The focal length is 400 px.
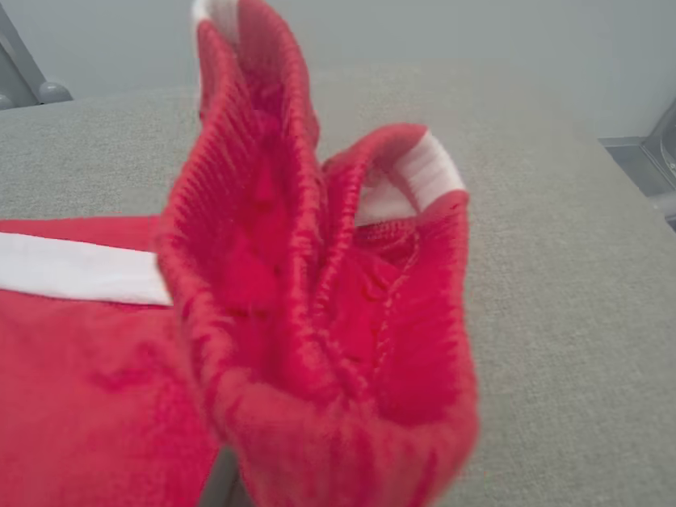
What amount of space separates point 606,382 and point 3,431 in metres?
0.234

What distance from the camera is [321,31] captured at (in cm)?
48.4

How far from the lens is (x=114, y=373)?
16.7 centimetres

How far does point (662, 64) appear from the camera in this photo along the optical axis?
0.581m

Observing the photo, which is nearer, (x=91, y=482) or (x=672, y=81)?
(x=91, y=482)

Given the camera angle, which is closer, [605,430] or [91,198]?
[605,430]

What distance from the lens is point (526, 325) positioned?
0.161 metres

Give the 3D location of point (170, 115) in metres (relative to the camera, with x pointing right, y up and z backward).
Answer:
(-0.102, 0.084, -0.232)

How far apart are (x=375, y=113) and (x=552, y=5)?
424 millimetres

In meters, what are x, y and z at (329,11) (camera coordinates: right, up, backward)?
(-0.011, 0.289, -0.468)

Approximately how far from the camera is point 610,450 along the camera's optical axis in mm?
140

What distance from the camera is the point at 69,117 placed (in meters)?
0.238

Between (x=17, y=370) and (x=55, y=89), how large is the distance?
1.605ft

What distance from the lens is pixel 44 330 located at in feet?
0.575

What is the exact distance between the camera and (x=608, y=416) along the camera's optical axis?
0.477ft

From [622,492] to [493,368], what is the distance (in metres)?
0.052

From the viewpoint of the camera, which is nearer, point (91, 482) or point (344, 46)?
point (91, 482)

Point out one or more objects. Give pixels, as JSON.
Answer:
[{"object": "waistband", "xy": [303, 261]}]
